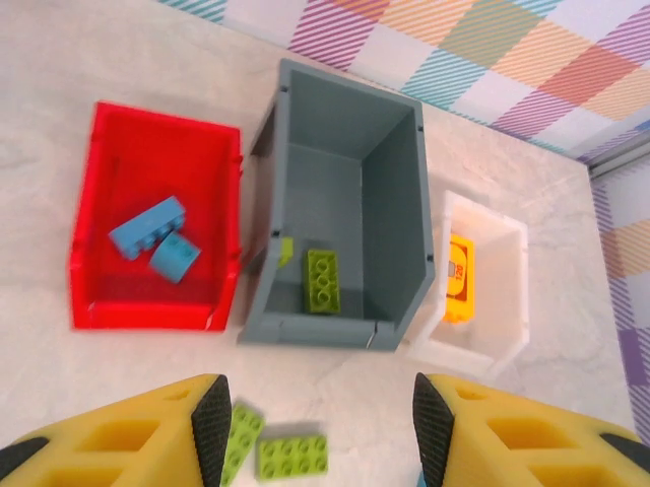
Which way along the image's horizontal axis does the red bin at <86, 253> need to go to meet the grey bin at <391, 204>? Reply with left or right. Answer: right
To get to the red bin at <86, 253>, which way along the depth axis does the white tray at <508, 264> move, closer to the camera or farther from it? Answer: closer
Ignoring left and right, is the green brick at <323, 280> up or down from the grey bin at <391, 204> in the picture? Answer: down
Does sliding the red bin at <86, 253> across to the grey bin at <391, 204> bring it closer to the camera or take it farther from the camera? Answer: farther
Which direction, right or left, gets the white tray at <508, 264> over to the red bin at <86, 253>? Answer: left
